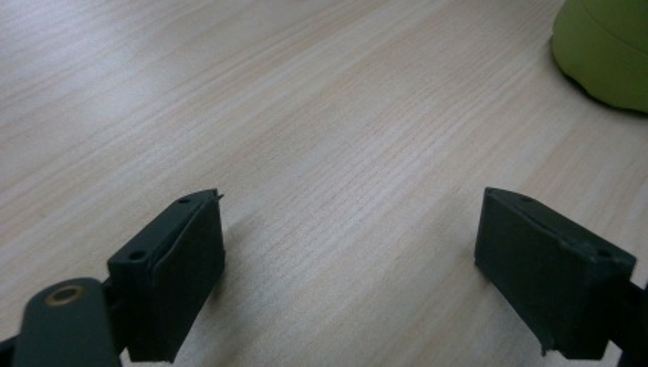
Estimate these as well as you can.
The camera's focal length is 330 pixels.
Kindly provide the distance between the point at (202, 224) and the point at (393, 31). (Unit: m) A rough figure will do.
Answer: ~0.13 m
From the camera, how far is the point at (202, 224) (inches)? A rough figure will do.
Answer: ~3 in
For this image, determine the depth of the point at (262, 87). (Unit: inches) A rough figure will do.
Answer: ~5 in
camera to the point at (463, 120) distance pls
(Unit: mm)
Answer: ~133 mm
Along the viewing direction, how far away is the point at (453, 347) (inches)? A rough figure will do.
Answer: ~4 in
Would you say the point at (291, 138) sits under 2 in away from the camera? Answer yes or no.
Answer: No
